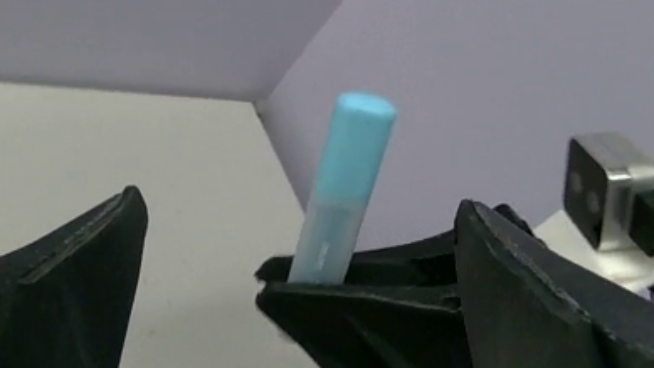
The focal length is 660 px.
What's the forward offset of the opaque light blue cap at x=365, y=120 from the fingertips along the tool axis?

Approx. 3.2 in

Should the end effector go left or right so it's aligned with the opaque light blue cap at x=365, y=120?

Right

